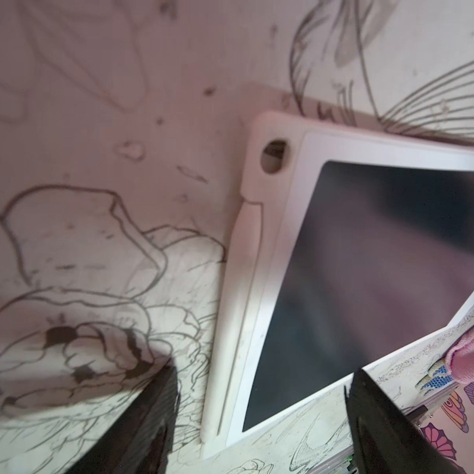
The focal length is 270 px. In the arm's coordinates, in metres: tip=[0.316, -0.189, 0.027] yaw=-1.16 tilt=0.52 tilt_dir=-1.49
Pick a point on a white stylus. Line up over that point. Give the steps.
White stylus: pixel (238, 307)
Going straight down, the gripper lands at: (248, 349)
Gap right in the picture ≈ -0.002 m
Gap up in the picture ≈ 0.025 m
Picture right, in the arm's axes = (cos(yaw), sin(yaw)) = (cos(-1.16), sin(-1.16)) = (0.399, -0.917)
Picture up, in the arm's axes = (-sin(yaw), cos(yaw)) = (0.917, 0.399)
Move = gap right * picture right + gap up * picture up = -0.002 * (0.399, -0.917) + 0.025 * (0.917, 0.399) = (0.022, 0.012) m
Target = tip + move = (0.316, -0.189) + (0.022, 0.012) = (0.338, -0.177) m
Distance to move = sqrt(0.022^2 + 0.012^2) = 0.025 m
Lined up before moving (within 0.02 m)? 0.025 >= 0.02, so no
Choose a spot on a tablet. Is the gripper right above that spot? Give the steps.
Tablet: pixel (369, 267)
Going straight down, the gripper lands at: (248, 349)
Gap right in the picture ≈ 0.060 m
Gap up in the picture ≈ 0.015 m
Picture right, in the arm's axes = (cos(yaw), sin(yaw)) = (cos(-1.16), sin(-1.16)) = (0.399, -0.917)
Picture up, in the arm's axes = (-sin(yaw), cos(yaw)) = (0.917, 0.399)
Move = gap right * picture right + gap up * picture up = 0.060 * (0.399, -0.917) + 0.015 * (0.917, 0.399) = (0.038, -0.049) m
Target = tip + move = (0.316, -0.189) + (0.038, -0.049) = (0.354, -0.238) m
Distance to move = sqrt(0.038^2 + (-0.049)^2) = 0.062 m
Lined up (within 0.02 m)? 0.062 >= 0.02, so no
